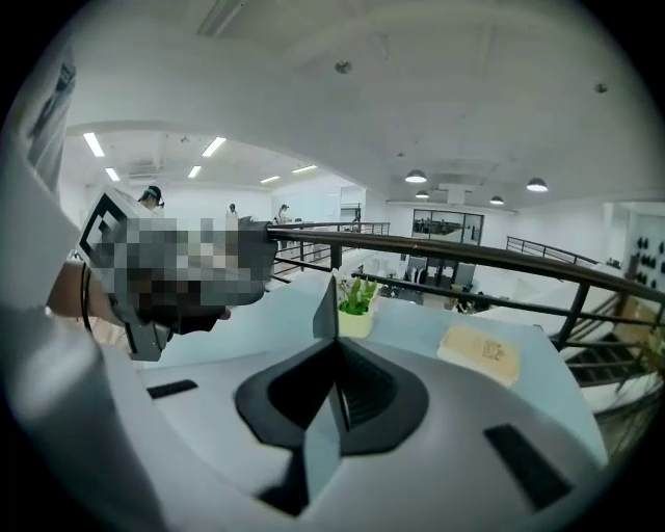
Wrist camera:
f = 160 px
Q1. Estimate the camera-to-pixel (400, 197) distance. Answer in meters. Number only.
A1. 6.30

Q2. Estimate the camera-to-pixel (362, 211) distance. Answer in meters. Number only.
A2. 5.23

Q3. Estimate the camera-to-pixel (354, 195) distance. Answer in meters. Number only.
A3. 5.24

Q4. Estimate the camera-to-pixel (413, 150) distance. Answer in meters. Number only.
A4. 3.53

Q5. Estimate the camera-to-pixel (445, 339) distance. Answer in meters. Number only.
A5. 0.36

